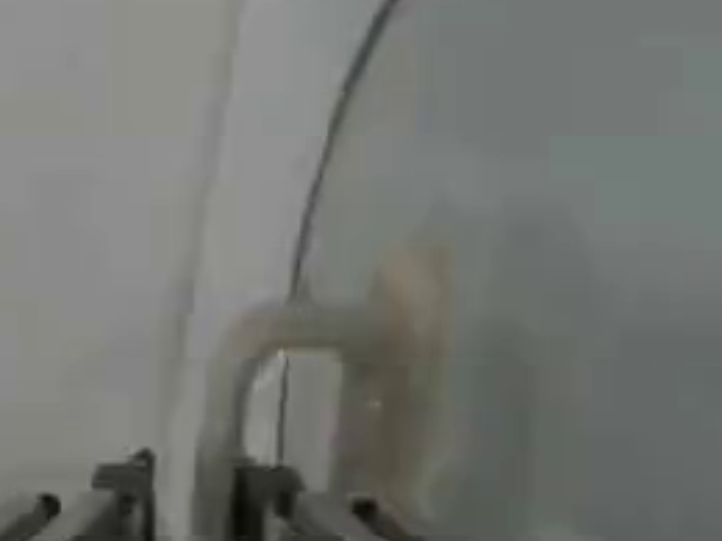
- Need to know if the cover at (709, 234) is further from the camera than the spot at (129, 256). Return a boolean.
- false
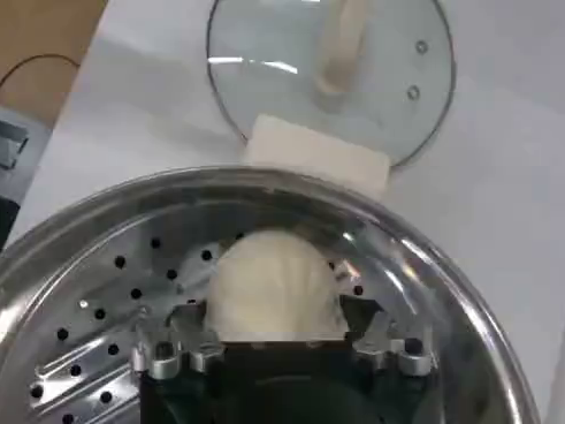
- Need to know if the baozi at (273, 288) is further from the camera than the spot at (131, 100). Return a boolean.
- false
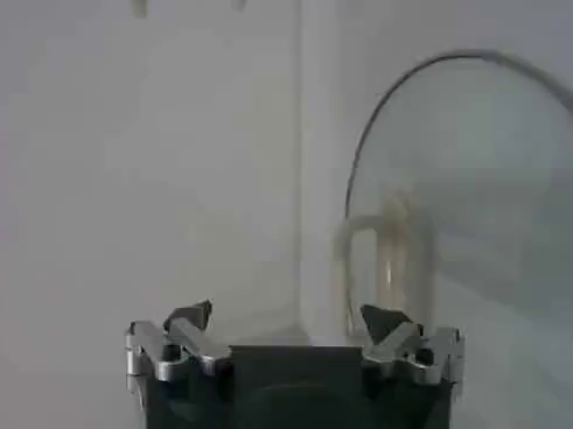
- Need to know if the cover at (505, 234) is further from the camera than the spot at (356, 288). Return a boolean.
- false
